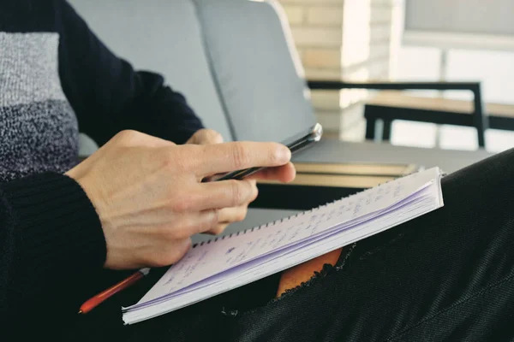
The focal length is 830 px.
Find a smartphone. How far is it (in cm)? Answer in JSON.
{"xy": [289, 144], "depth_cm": 80.0}
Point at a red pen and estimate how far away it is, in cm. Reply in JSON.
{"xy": [112, 291], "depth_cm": 73.4}
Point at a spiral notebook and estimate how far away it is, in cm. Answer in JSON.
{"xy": [286, 242], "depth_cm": 67.5}
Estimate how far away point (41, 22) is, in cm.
106.0
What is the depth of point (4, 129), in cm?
92.1
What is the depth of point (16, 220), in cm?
71.0
